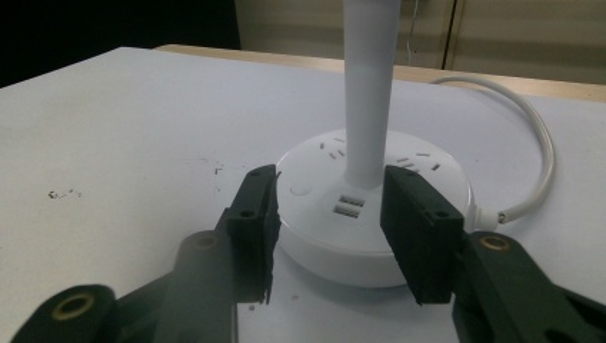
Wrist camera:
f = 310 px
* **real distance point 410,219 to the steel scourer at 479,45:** Can't see any steel scourer
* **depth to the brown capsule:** No brown capsule in this image
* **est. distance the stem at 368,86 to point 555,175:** 17.0cm
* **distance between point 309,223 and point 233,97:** 25.1cm
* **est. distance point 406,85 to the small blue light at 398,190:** Not found
